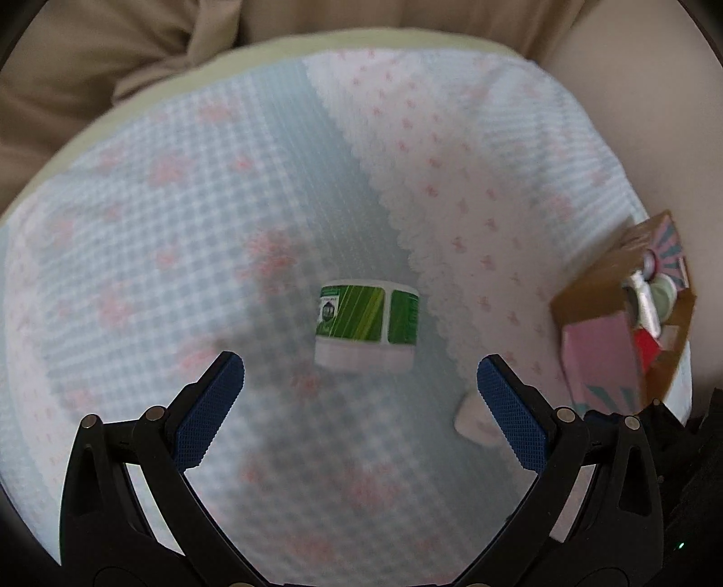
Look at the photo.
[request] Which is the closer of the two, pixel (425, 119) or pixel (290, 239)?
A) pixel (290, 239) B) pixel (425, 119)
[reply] A
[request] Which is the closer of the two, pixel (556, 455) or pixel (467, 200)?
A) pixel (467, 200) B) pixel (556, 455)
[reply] B
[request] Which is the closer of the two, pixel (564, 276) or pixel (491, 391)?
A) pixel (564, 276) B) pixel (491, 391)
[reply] B
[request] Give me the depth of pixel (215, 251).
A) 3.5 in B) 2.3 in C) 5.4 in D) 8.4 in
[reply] D
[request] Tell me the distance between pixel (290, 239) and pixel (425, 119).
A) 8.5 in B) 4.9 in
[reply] A
